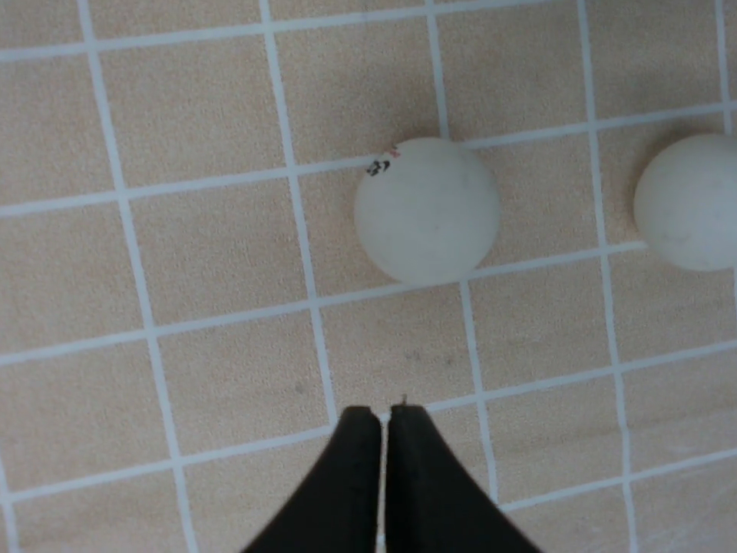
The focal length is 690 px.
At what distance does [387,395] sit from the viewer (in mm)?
213

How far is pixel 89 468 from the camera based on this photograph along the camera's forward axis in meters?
0.198

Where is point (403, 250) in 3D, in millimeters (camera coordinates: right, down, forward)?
(9, -7, 175)

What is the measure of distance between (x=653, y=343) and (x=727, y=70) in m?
0.091

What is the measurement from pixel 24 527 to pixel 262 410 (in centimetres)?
7.3

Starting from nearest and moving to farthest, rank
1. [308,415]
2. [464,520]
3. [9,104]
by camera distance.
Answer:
1. [464,520]
2. [9,104]
3. [308,415]

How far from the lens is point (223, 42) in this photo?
0.193 metres

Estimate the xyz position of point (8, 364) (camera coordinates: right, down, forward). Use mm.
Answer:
(-99, 24, 191)

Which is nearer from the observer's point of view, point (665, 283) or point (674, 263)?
point (674, 263)

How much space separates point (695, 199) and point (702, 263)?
0.065 feet

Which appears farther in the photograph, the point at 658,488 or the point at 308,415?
the point at 658,488

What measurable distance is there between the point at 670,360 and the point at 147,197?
0.174m

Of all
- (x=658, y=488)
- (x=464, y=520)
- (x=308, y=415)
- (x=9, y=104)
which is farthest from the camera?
(x=658, y=488)

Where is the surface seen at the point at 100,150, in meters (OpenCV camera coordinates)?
(-0.073, -0.034, 0.190)

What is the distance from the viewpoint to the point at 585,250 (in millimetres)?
221

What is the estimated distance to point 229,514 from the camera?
0.679 ft

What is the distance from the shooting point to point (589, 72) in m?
0.214

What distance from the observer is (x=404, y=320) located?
21.1 centimetres

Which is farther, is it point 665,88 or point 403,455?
point 665,88

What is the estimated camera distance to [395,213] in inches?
6.82

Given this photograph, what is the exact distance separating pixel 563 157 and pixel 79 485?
0.173 meters

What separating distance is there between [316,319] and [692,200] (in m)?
0.111

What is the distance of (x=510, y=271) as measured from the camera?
0.217m
